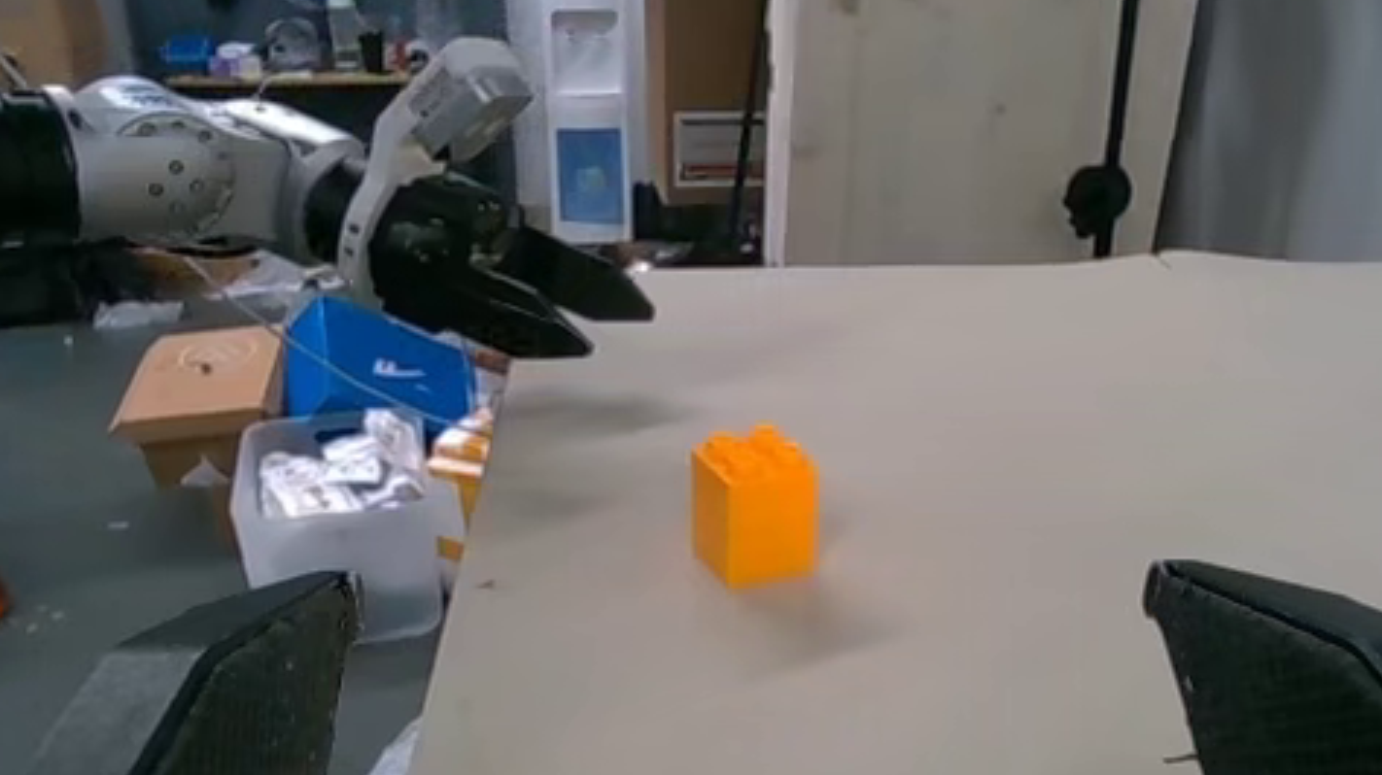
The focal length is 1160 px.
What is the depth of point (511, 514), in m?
0.439
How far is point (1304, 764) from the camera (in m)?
0.079
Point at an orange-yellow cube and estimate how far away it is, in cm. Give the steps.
Pixel: (756, 482)
Opposite edges: (749, 439), (760, 584)
Size in pixels = √((760 − 749)² + (584 − 439)²) = 145 px
True size ≈ 4.6 cm
Depth = focal length × true size ÷ size in pixels = 1160 × 4.6 ÷ 145 = 36.8 cm
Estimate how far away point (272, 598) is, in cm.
9.3
